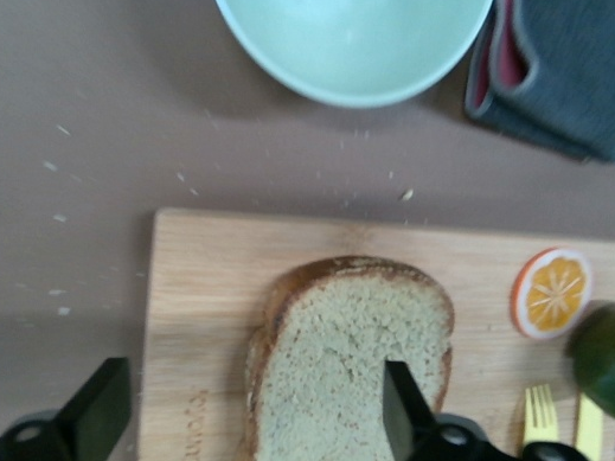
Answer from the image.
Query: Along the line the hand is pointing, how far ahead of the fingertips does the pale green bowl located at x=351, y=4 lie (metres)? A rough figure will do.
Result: About 0.06 metres along the axis.
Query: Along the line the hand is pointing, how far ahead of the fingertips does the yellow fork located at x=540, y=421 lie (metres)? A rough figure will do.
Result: About 0.11 metres along the axis.
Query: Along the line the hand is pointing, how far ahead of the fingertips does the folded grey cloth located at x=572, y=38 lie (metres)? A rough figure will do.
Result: About 0.10 metres along the axis.
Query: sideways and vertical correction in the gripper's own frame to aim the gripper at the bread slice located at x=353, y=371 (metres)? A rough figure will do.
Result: Move 0.04 metres right and 0.03 metres down.
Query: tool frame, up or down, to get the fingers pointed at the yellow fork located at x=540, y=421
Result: It's down in the gripper's frame.
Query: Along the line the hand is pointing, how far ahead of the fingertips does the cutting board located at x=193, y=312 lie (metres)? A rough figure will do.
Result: About 0.05 metres along the axis.
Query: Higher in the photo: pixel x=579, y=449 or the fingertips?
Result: The fingertips are higher in the photo.
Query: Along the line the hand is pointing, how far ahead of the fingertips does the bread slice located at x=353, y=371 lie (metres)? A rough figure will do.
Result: About 0.07 metres along the axis.
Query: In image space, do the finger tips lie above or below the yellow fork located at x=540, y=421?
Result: The finger tips appear above the yellow fork located at x=540, y=421 in the photo.
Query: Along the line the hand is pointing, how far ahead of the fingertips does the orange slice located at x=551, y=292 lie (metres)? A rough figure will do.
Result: About 0.11 metres along the axis.
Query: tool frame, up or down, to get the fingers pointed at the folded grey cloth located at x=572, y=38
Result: Shift up.
